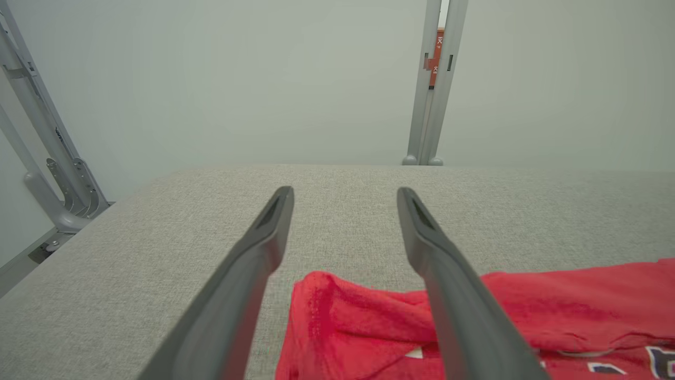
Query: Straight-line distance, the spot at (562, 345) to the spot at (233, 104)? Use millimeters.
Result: The distance is about 730 millimeters.
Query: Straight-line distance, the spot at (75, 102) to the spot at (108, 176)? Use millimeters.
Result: The distance is about 235 millimeters.
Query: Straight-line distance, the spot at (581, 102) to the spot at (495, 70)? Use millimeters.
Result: The distance is about 243 millimeters.
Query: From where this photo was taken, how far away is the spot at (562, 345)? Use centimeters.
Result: It's 16.1 centimeters away.
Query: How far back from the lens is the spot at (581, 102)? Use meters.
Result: Approximately 0.613 meters.
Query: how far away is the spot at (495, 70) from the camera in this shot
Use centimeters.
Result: The camera is 59.1 centimeters from the spot at (495, 70).
